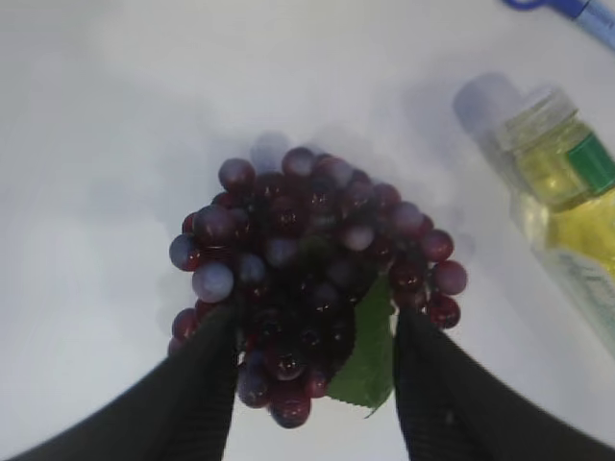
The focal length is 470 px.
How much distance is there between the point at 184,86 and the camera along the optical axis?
275 mm

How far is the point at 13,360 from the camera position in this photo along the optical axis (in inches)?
10.60

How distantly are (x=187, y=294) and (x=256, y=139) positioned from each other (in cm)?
9.9

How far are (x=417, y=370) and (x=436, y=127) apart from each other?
0.698ft

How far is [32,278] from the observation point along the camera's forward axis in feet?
0.884

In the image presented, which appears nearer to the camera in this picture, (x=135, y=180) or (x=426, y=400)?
(x=426, y=400)

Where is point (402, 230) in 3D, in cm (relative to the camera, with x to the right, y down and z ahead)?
(5.0, 0.9, 25.1)

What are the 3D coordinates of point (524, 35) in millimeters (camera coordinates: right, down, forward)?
(131, -109, 289)

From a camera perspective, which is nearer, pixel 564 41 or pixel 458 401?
pixel 458 401

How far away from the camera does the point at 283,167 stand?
0.799 ft

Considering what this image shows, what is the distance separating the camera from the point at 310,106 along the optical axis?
0.280 meters

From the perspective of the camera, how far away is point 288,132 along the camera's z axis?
279 mm

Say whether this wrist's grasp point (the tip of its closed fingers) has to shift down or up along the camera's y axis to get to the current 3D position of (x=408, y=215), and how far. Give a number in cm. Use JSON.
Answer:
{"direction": "up", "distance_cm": 3.1}

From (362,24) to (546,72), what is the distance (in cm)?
11.6

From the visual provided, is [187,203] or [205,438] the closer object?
[205,438]

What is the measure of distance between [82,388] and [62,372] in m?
0.014

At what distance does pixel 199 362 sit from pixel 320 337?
0.447 feet

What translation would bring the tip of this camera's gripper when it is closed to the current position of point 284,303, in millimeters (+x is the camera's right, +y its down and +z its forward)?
(-13, 11, 107)

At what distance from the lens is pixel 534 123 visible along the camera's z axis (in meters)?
0.243

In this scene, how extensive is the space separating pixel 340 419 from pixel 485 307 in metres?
0.110

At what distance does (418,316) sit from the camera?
0.111 m

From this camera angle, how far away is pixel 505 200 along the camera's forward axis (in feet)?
0.945

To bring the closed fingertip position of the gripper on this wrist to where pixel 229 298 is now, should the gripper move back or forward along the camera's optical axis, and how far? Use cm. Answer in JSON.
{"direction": "forward", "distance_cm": 10.1}

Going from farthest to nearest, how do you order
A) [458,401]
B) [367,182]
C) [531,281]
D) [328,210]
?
[531,281] → [367,182] → [328,210] → [458,401]

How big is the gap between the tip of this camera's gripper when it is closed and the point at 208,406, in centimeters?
3.7

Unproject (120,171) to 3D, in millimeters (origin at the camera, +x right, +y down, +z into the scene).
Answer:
(-107, -25, 272)

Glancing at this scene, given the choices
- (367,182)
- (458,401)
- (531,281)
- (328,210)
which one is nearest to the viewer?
(458,401)
